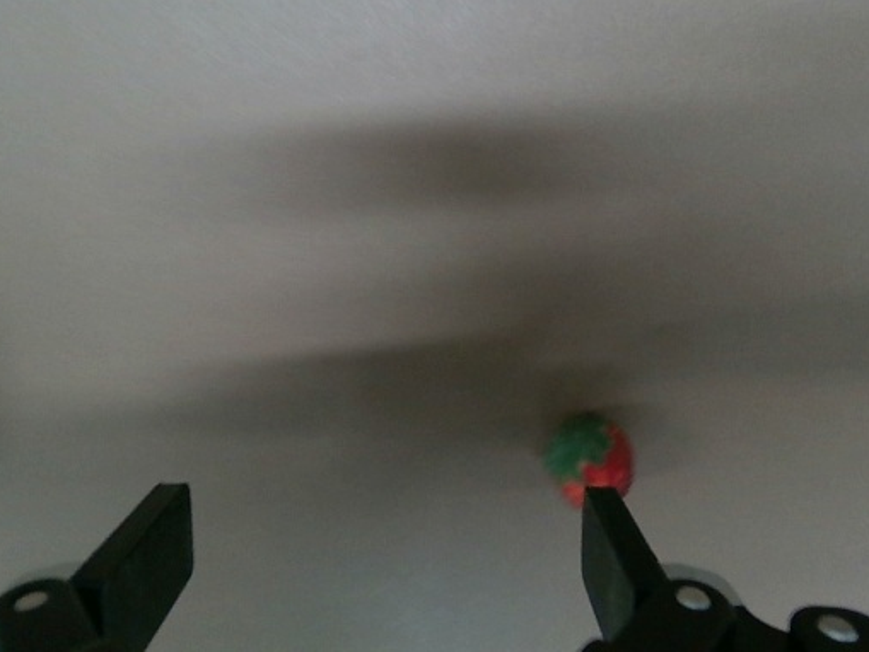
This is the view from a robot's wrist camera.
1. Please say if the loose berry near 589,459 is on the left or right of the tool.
Right.
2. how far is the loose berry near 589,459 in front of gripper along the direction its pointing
66 mm.
